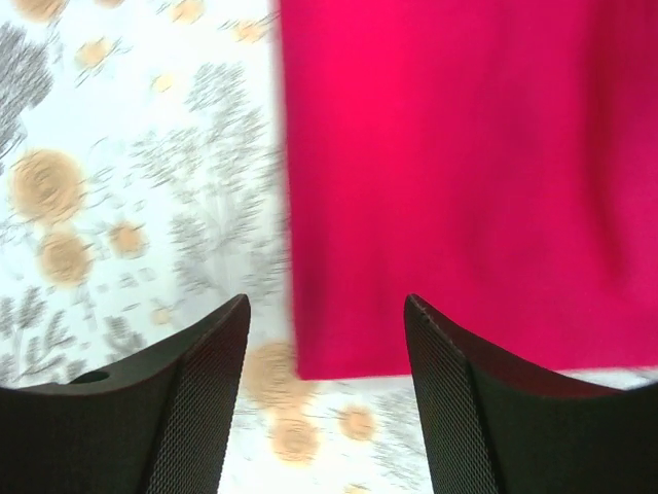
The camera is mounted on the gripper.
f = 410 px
Is the spot at (x=121, y=414) further back in the scene than the spot at (x=503, y=280)? Reply YES or NO. NO
Where along the depth axis is the spot at (x=575, y=26), counting from the camera? No need to be exact. 22 cm
Estimate the extra distance from the camera to the spot at (x=157, y=46) compared with the spot at (x=181, y=348). No need to be exact. 13 cm
I'd like to know the distance between the spot at (x=121, y=414) and the spot at (x=105, y=141). No need to be exact. 21 cm
How much distance separates the camera from the spot at (x=278, y=49)? No need to be exact. 22 cm
depth from camera for the spot at (x=105, y=141)
No need to be exact. 23 cm
